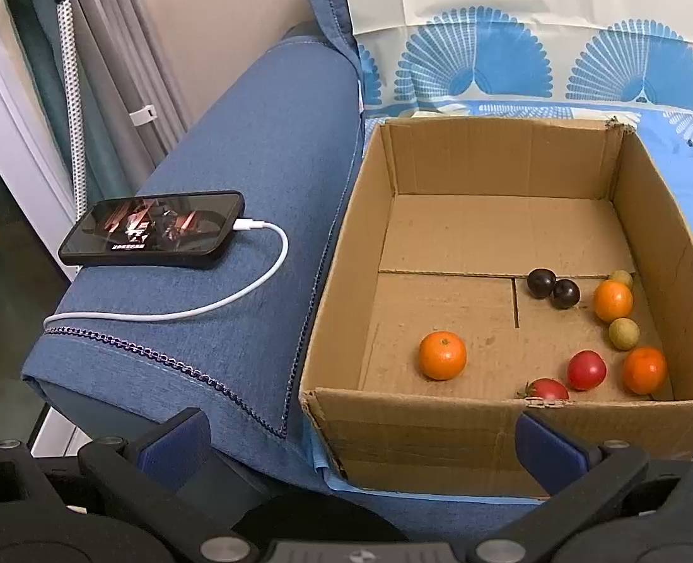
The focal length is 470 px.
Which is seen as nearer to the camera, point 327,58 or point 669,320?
point 669,320

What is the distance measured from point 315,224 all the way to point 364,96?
374 millimetres

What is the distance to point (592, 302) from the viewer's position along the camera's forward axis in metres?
0.376

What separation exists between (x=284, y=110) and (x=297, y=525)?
1.421 ft

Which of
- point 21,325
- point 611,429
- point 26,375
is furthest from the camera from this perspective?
point 21,325

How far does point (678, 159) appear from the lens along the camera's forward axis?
1.784 ft

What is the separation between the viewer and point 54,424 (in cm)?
90.1

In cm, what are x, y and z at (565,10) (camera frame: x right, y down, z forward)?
(33.8, -43.2, 58.9)

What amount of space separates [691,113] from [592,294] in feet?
1.715

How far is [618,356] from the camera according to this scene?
0.342 m

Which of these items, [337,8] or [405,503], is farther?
[337,8]

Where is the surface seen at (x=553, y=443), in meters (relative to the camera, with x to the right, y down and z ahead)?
(0.052, 0.041, 0.106)

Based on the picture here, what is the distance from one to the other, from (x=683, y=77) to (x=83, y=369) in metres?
0.905

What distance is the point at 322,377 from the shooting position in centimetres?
29.7

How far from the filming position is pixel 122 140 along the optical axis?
31.18 inches

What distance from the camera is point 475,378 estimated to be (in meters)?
0.360

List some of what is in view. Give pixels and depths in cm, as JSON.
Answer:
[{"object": "cardboard box", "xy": [516, 231], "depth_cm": 47.3}]

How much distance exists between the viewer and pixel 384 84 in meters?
0.707
